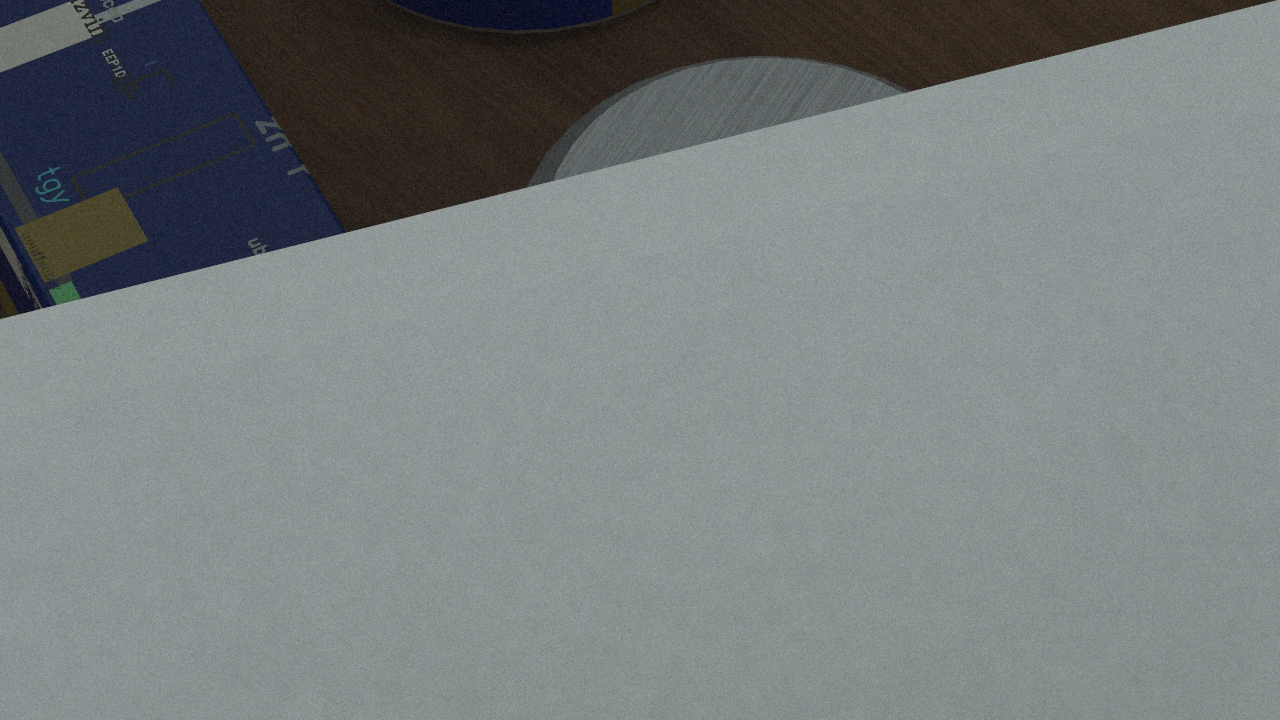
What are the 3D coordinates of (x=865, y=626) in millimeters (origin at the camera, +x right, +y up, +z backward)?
(24, -28, -326)

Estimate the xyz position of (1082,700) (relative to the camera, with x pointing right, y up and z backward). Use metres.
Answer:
(0.051, -0.039, -0.355)

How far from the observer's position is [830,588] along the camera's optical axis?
31.7 cm

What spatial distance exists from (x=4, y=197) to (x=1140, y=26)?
0.215 m

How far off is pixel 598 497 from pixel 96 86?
248 millimetres

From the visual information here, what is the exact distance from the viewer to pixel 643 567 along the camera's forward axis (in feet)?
0.992

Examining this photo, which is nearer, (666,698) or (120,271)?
(666,698)

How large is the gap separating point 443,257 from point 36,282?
240 millimetres

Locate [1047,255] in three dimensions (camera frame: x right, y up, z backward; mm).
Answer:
(37, 10, -283)

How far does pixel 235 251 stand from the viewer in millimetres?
493

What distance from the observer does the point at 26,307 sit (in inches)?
20.03

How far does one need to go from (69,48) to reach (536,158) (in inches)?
3.47

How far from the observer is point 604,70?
1.876 feet

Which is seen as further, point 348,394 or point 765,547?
point 765,547

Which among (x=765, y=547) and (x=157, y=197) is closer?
(x=765, y=547)

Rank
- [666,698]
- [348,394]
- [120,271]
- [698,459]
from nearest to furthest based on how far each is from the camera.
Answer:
[348,394] → [698,459] → [666,698] → [120,271]

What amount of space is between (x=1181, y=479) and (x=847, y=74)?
0.337ft

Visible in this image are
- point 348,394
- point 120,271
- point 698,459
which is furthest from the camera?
point 120,271

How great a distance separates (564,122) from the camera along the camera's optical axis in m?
0.564

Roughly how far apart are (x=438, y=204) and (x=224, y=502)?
0.931ft

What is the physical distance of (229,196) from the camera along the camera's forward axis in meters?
0.500

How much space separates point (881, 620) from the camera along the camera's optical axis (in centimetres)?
32.6

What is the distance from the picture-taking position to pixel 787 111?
40.4 centimetres
